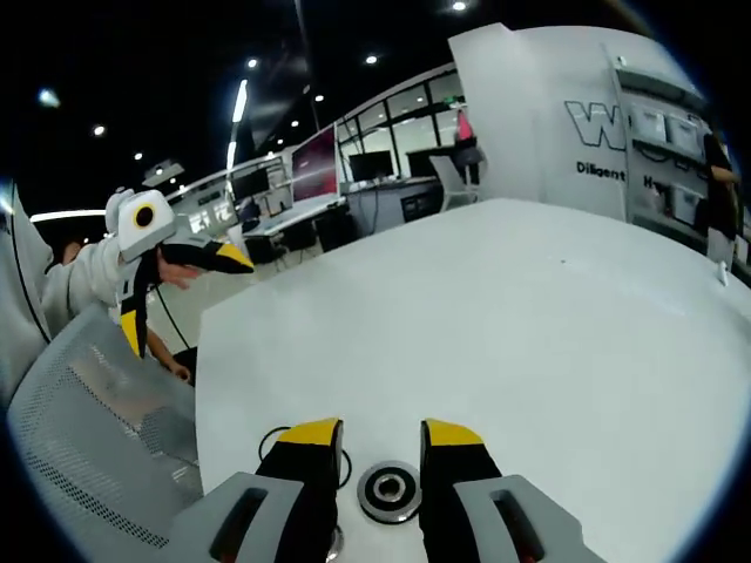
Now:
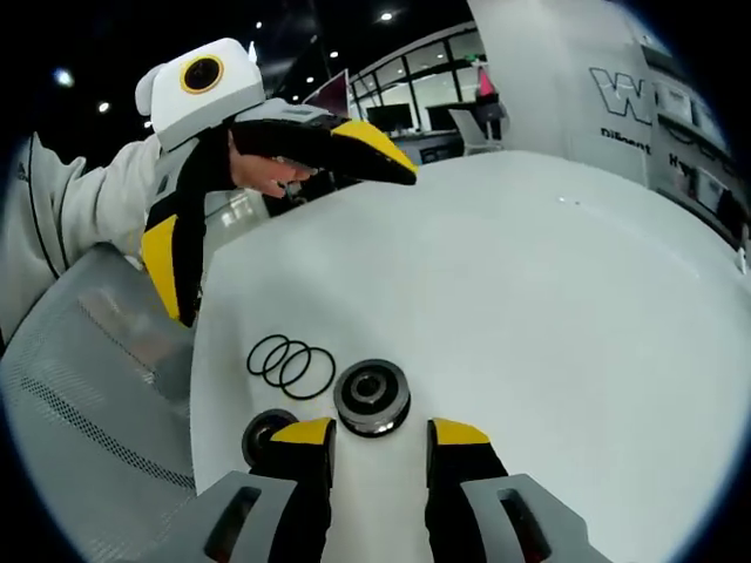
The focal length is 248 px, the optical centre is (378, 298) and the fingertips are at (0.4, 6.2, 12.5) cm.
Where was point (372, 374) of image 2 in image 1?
[392, 476]
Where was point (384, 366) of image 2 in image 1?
[402, 468]
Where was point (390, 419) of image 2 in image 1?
[410, 512]
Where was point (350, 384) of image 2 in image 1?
[372, 483]
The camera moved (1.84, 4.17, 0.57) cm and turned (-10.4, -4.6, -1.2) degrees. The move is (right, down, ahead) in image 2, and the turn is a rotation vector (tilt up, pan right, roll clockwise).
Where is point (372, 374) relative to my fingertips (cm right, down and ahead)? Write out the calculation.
In image 1: (392, 476)
Lens distortion: too large to triangulate
Estimated depth ~ 13.1 cm
Right of the camera ~ -0.3 cm
Down from the camera ~ 4.2 cm
Offset = (right, down, depth) - fingertips = (-0.3, 4.2, 13.1) - (0.4, 6.2, 12.5) = (-0.7, -2.0, 0.6) cm
Would the fingertips close on that exact spot? no
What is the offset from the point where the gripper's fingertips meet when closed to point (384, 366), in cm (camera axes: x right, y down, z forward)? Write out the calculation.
In image 1: (402, 468)
Lens distortion: too large to triangulate
Estimated depth ~ 13.5 cm
Right of the camera = (x - centre x) * depth / focal length = (384 - 378) * 13.5 / 248 = 0.3 cm
Down from the camera = (y - centre y) * depth / focal length = (366 - 298) * 13.5 / 248 = 3.7 cm
Offset = (right, down, depth) - fingertips = (0.3, 3.7, 13.5) - (0.4, 6.2, 12.5) = (-0.1, -2.5, 1.0) cm
Would the fingertips close on that exact spot? no
